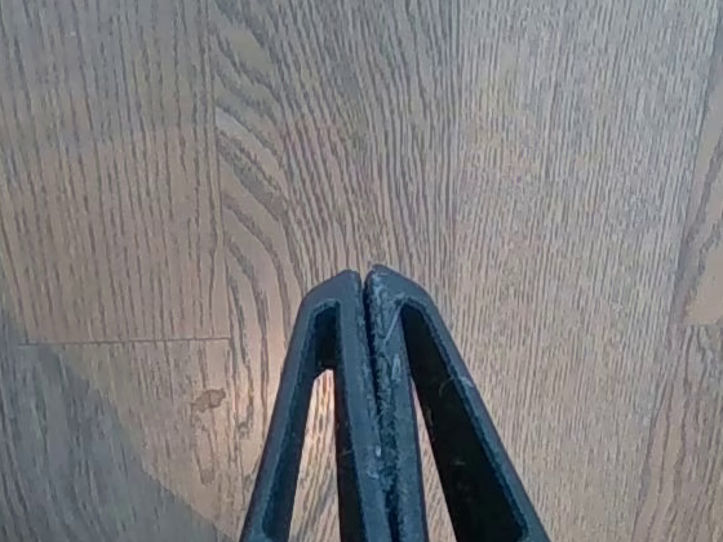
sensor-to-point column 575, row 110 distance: 43.4 cm
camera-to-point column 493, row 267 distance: 45.9 cm
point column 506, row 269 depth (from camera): 46.0 cm
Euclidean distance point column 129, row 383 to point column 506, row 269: 22.5 cm
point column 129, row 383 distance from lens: 47.4 cm
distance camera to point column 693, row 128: 44.1 cm
